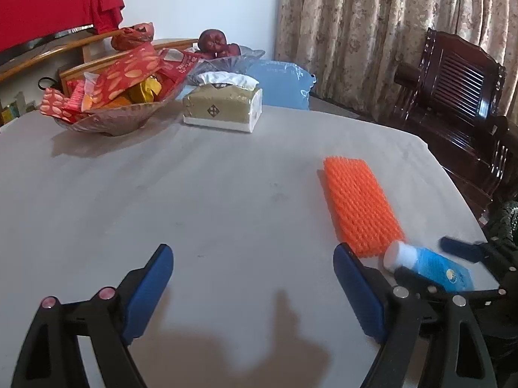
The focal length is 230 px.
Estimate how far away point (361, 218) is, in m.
0.209
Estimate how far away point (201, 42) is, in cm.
50.7
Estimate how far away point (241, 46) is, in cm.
62.5
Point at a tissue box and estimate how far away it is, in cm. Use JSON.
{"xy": [233, 107], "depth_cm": 33.4}
